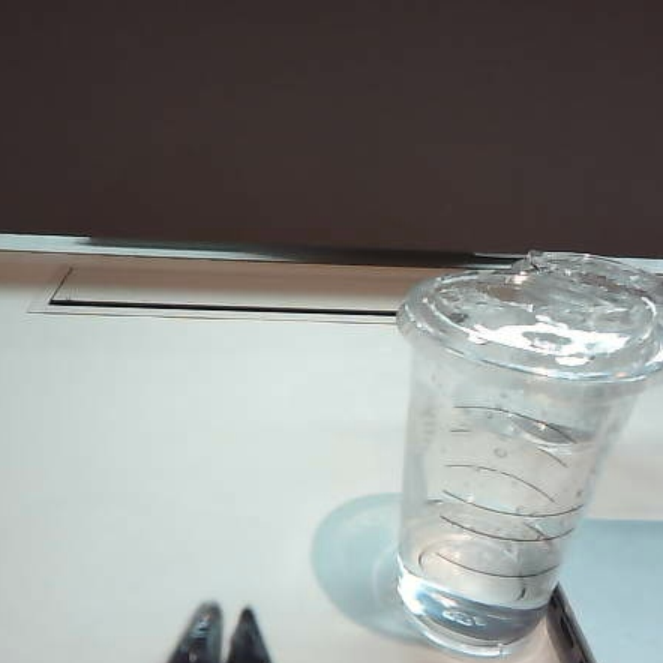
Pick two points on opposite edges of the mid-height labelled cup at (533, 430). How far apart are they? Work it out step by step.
Real size ≈ 15.4 cm
Endpoints: (532, 628), (535, 269)
Apparent size = √((535 - 532)² + (628 - 269)²) = 359 px
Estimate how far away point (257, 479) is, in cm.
39.6
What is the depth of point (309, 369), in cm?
52.2
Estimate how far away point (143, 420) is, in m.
0.45
